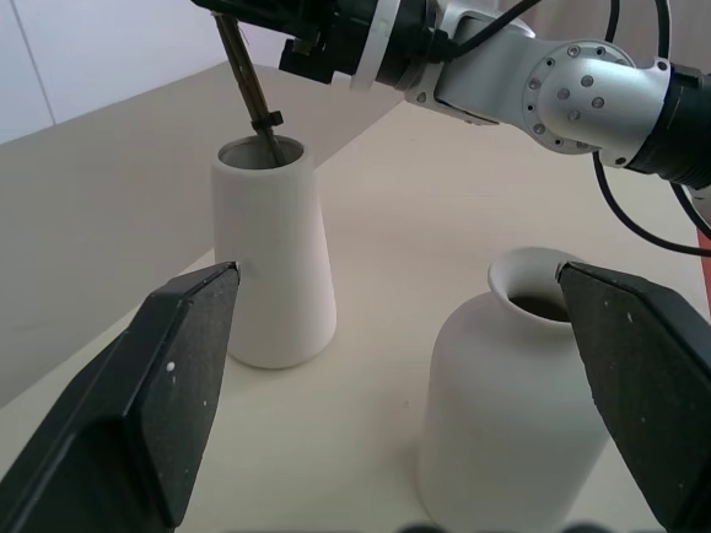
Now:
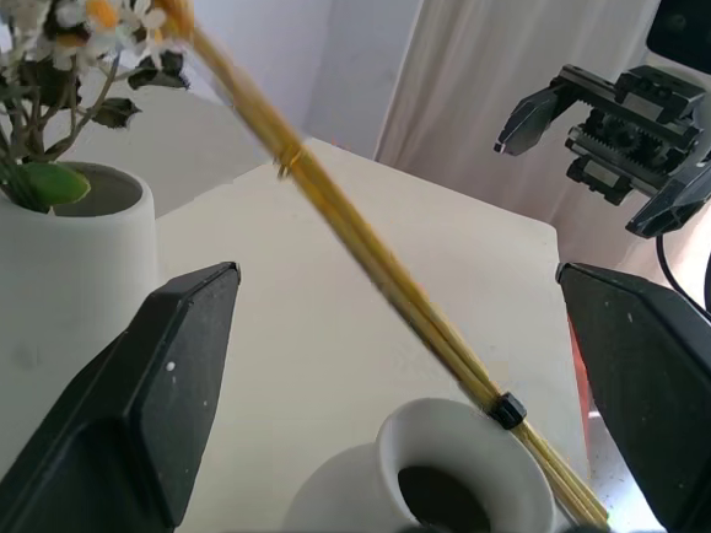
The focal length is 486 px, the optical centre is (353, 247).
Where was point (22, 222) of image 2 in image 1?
[235, 176]
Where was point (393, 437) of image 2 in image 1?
[503, 272]
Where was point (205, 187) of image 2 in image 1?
[332, 146]
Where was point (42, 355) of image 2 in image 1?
[257, 266]
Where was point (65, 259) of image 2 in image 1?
[264, 197]
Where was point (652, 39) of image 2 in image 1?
out of view
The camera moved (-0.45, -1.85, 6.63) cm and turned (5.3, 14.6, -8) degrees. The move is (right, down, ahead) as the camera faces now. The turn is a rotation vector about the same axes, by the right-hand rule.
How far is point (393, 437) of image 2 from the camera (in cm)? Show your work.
Same point in image 1: (503, 272)
Lens distortion: small
Without the rotation = (503, 272) rotated by (-5.3, -14.6, 8) degrees = (368, 327)
Shift in y = 327 - 437 = -110 px
Pixels from centre = 327 - 247 = 80 px
Depth = (focal length × move down - pixels from centre × move ahead) / shift = (486 × (-1.85) - 80 × 6.63) / (-110) = (-899.1 - 530.4) / (-110) = -1429.5 / (-110) = 13.0 cm
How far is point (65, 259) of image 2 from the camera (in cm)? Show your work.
Same point in image 1: (264, 197)
Lens distortion: small
Without the rotation = (264, 197) rotated by (-5.3, -14.6, 8) degrees = (134, 218)
Shift in x = 134 - 65 = 69 px
Pixels from centre = 134 - 353 = -219 px
Depth = (focal length × move right - pixels from centre × move ahead) / shift = (486 × (-0.45) - (-219) × 6.63) / 69 = (-218.7 - (-1451.97)) / 69 = 1233.27 / 69 = 17.9 cm
